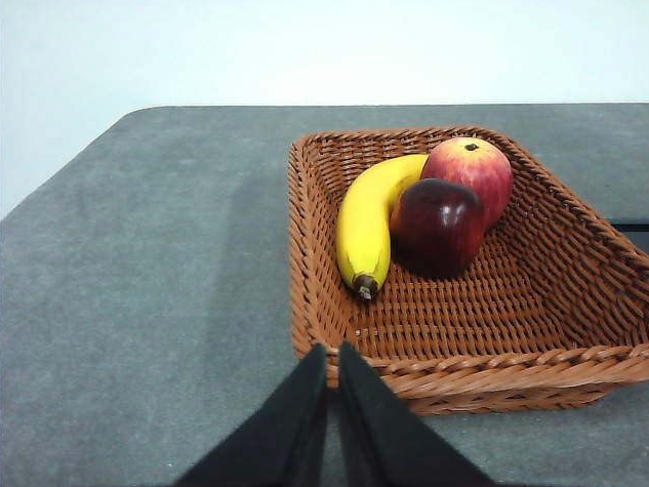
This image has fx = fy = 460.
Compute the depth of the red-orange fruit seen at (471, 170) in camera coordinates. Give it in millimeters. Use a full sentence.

The camera sees the red-orange fruit seen at (471, 170) at a depth of 330 mm.

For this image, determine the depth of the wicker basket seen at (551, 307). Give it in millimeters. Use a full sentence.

From the viewpoint of this photo, the wicker basket seen at (551, 307) is 291 mm away.

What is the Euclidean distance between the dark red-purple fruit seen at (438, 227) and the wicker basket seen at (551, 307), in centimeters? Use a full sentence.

In the real scene, the dark red-purple fruit seen at (438, 227) and the wicker basket seen at (551, 307) are separated by 8.6 cm, point to point.

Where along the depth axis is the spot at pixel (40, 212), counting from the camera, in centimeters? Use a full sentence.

The spot at pixel (40, 212) appears at a camera distance of 43.3 cm.

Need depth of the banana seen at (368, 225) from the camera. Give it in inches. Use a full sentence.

The depth of the banana seen at (368, 225) is 12.1 in.

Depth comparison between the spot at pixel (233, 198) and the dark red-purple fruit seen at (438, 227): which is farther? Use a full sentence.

Comparing how far the spot at pixel (233, 198) and the dark red-purple fruit seen at (438, 227) are from the camera, the farther is the spot at pixel (233, 198).

